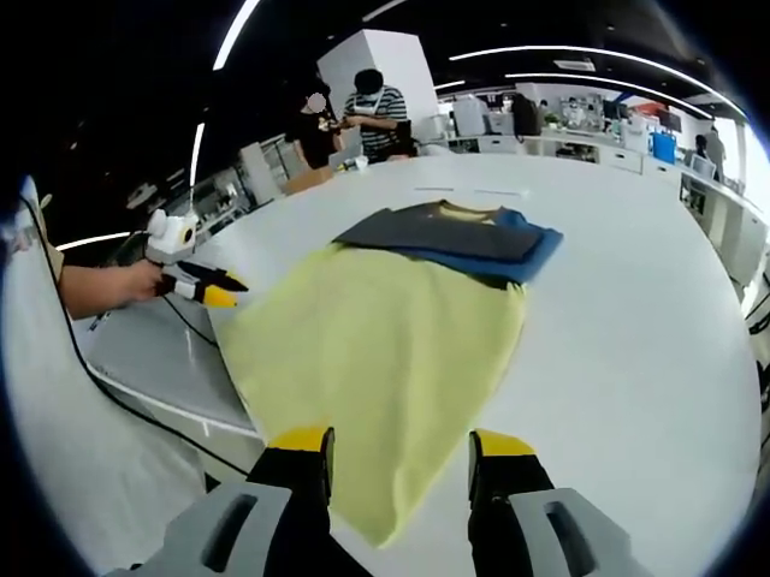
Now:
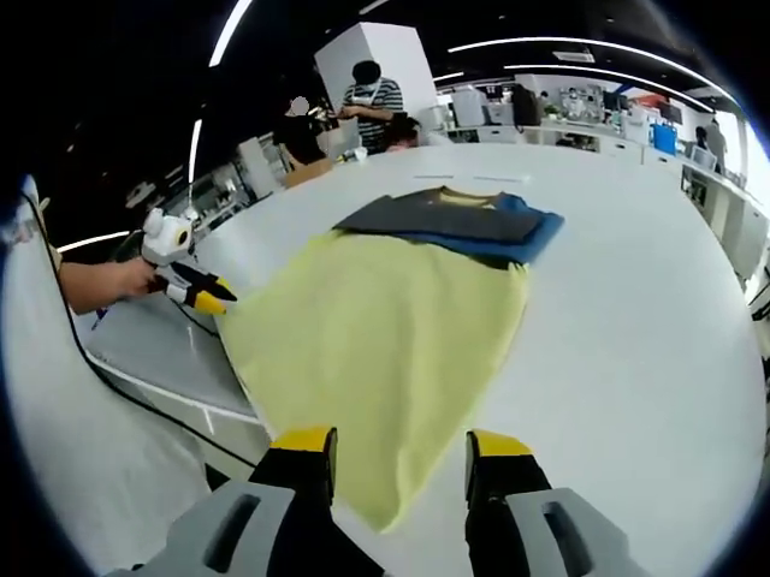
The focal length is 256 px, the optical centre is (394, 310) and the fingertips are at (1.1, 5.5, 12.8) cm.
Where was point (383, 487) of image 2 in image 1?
[380, 503]
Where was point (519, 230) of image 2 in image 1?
[518, 247]
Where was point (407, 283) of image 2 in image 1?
[407, 298]
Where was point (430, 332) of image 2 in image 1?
[428, 350]
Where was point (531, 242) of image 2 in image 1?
[529, 260]
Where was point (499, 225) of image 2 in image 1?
[498, 242]
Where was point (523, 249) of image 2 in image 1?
[522, 268]
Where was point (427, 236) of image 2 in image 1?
[426, 252]
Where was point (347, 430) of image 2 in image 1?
[345, 446]
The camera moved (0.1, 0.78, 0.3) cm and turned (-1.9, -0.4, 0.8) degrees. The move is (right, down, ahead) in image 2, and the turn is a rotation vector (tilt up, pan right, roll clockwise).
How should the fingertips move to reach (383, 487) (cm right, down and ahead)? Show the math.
Same point in image 1: (380, 503)
Lens distortion: too large to triangulate
Estimated depth ≈ 11.4 cm
Right of the camera ≈ -0.6 cm
Down from the camera ≈ 9.6 cm
From the fingertips = (right, down, depth) - fingertips = (-0.6, 9.6, 11.4) - (1.1, 5.5, 12.8) = (-1.7, 4.1, -1.4) cm
Between the fingers? no
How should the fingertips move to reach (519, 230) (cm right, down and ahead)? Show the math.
Same point in image 1: (518, 247)
Lens distortion: too large to triangulate
Estimated depth ≈ 25.9 cm
Right of the camera ≈ 14.4 cm
Down from the camera ≈ -9.2 cm
From the fingertips = (right, down, depth) - fingertips = (14.4, -9.2, 25.9) - (1.1, 5.5, 12.8) = (13.3, -14.7, 13.1) cm
Between the fingers? no
